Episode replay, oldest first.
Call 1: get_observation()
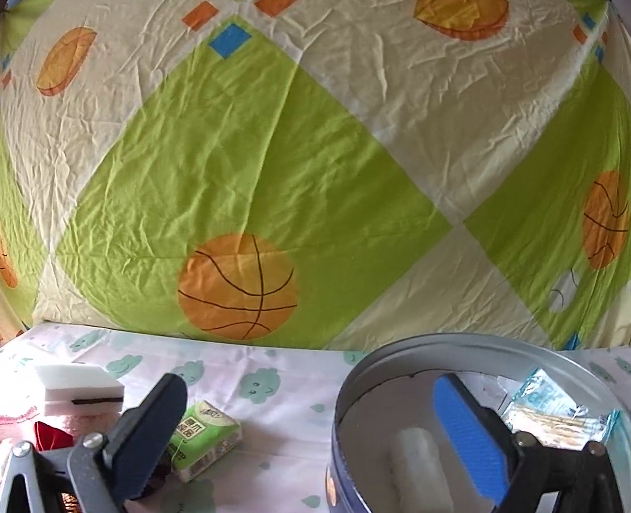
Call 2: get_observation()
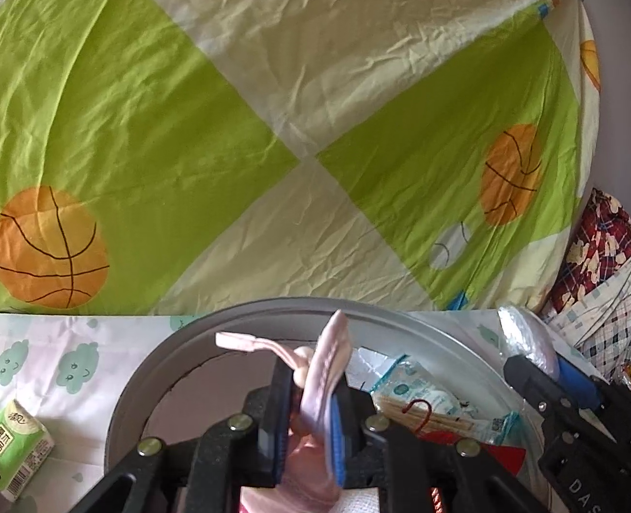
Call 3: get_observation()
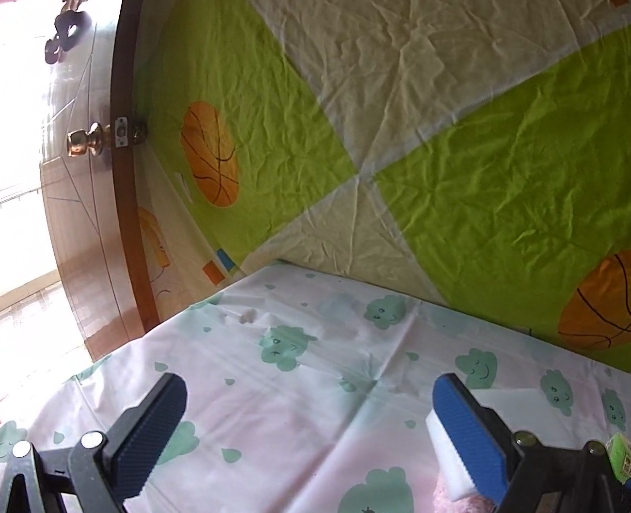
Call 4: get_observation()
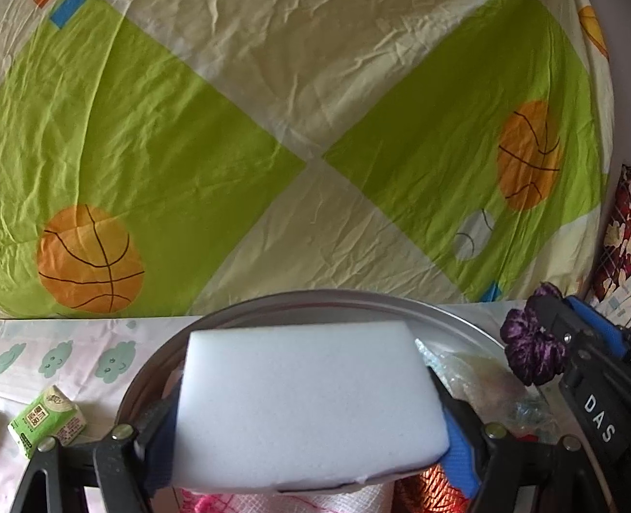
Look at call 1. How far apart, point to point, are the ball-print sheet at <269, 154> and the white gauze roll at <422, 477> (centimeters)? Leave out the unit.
30.9
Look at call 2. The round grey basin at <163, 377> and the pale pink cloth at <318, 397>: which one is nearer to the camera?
pale pink cloth
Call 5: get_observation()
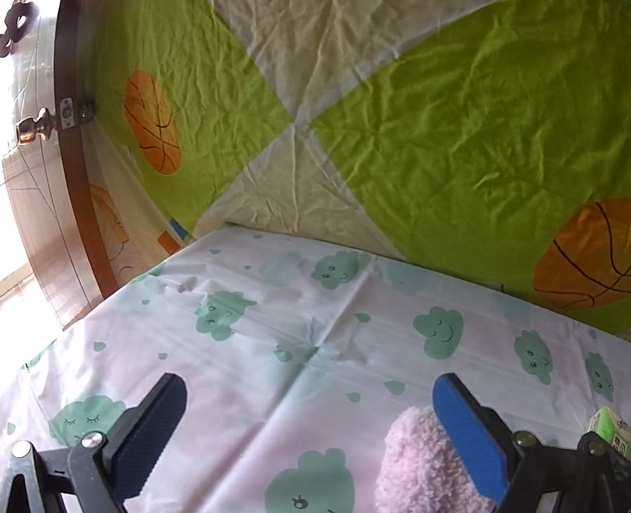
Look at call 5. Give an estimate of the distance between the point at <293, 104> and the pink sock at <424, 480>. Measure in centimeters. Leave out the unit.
28.9
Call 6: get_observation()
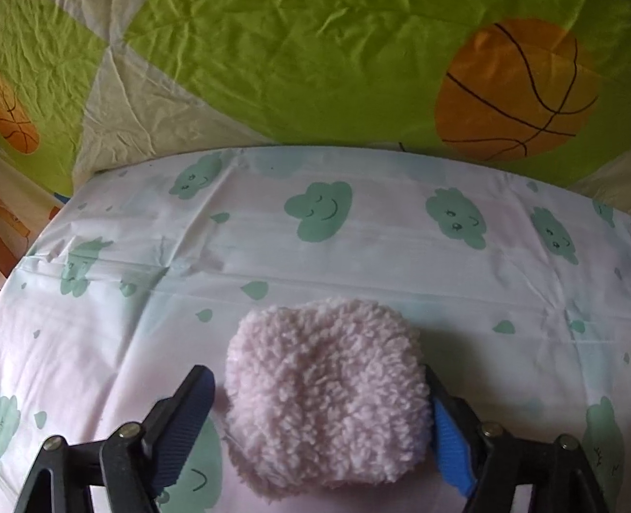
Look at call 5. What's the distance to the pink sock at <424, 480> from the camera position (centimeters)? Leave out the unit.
9.5
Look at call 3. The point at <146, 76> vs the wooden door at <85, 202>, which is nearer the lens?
point at <146, 76>
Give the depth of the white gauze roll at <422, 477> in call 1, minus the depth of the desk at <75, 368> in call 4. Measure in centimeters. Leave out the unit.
-7.3
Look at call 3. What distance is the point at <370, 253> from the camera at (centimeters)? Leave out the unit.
33.2
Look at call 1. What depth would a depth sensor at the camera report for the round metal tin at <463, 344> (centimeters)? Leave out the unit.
28.3
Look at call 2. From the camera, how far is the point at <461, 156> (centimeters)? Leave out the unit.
31.2
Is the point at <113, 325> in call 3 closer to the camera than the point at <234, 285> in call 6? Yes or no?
no
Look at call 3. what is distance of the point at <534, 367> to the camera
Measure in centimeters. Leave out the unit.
23.3
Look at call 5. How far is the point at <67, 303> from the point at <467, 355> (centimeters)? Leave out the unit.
88.5
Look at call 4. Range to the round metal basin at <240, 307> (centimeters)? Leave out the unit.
23.6
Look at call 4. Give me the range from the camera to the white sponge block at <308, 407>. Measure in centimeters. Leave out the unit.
8.1
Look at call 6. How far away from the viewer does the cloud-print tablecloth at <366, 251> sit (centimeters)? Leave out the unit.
17.0
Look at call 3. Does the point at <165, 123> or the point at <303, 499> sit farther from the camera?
point at <165, 123>
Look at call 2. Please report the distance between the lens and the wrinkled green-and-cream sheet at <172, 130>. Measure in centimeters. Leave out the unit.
19.3
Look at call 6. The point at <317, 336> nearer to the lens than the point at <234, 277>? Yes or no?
yes
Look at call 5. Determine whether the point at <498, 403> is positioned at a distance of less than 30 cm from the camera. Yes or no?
yes
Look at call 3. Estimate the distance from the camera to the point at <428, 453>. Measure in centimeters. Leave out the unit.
15.5
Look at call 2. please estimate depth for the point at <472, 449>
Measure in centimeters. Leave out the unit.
5.9
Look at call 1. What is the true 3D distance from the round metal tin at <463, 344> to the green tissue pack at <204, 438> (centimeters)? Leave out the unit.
27.0
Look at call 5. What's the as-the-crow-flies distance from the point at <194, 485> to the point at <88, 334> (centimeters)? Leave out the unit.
17.1
